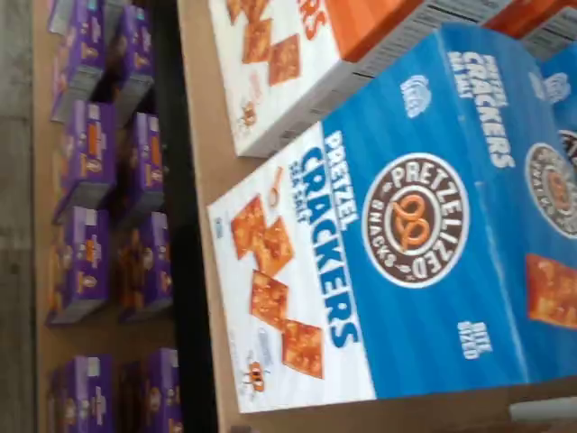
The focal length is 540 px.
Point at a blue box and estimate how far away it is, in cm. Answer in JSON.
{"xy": [395, 254], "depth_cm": 23.8}
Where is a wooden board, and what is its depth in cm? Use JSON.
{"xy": [219, 169], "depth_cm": 40.1}
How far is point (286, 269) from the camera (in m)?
0.30
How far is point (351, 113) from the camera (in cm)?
26.3
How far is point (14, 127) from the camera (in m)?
1.06
